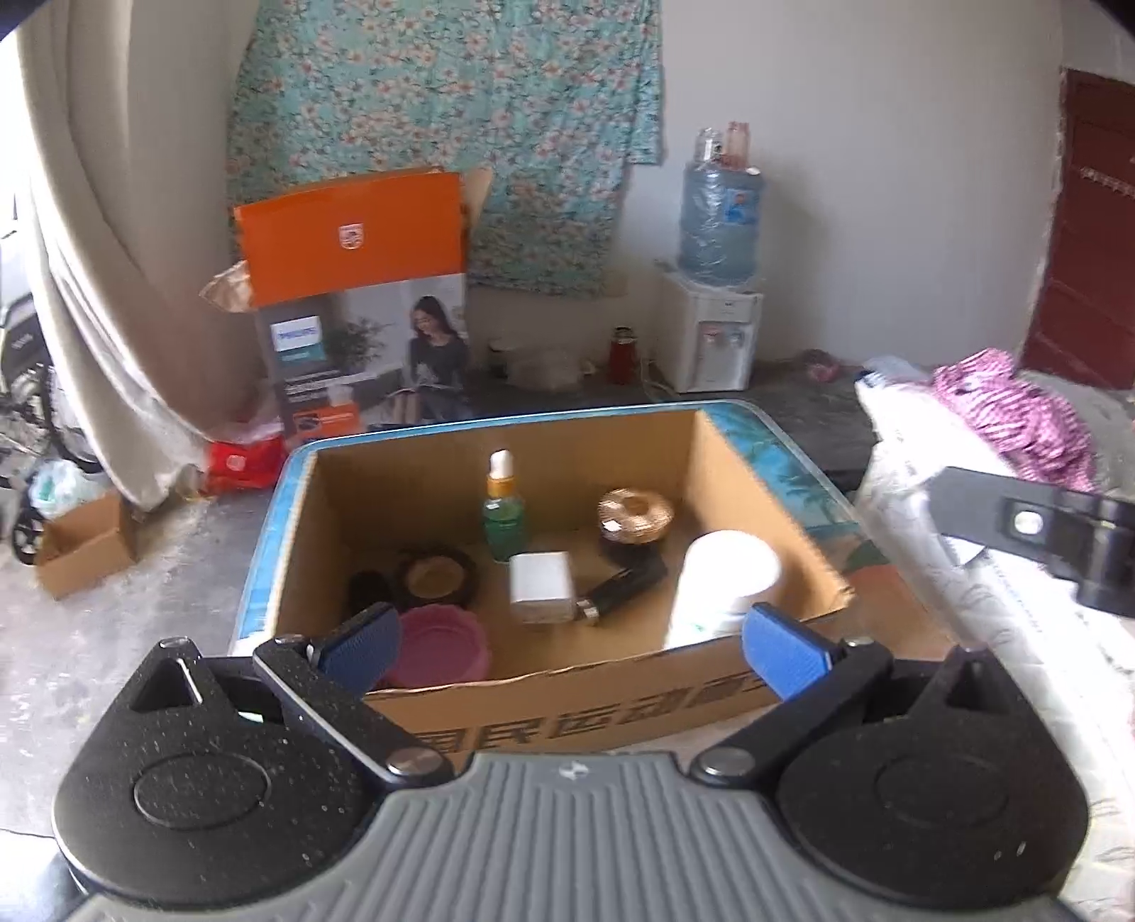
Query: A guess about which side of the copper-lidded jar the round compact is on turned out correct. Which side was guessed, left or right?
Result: Left
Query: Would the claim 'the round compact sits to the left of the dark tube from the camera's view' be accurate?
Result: Yes
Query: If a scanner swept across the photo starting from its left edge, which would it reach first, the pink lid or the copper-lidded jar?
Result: The pink lid
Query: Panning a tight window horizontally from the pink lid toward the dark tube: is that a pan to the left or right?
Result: Right
